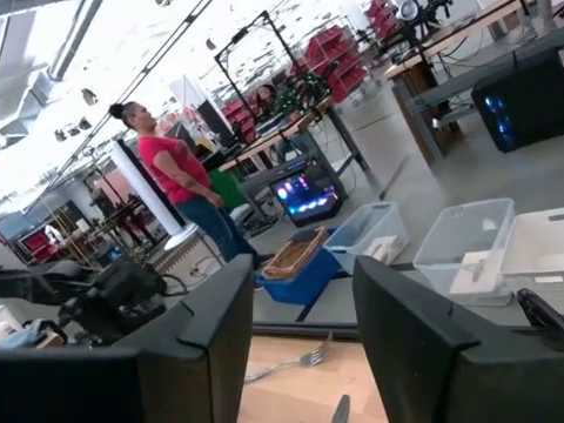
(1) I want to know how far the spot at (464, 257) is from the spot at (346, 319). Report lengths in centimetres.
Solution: 69 centimetres
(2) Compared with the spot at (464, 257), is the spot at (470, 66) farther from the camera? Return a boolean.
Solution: true
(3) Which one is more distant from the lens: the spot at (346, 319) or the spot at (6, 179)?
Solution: the spot at (6, 179)
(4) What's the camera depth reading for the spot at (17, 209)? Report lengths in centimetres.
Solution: 428 centimetres
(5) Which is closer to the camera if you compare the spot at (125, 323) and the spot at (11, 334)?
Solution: the spot at (125, 323)
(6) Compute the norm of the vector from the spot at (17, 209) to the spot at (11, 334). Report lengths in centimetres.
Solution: 283 centimetres
